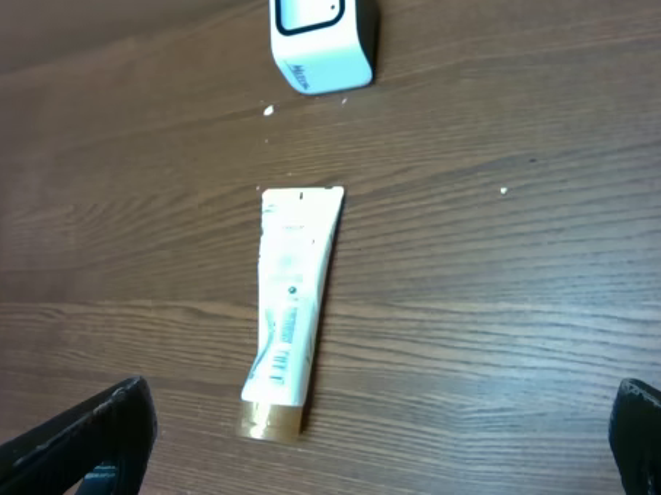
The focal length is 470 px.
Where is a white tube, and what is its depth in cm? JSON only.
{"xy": [299, 210], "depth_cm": 42.6}
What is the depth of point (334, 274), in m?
0.409
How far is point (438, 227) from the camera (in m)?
0.386
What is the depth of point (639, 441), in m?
0.084
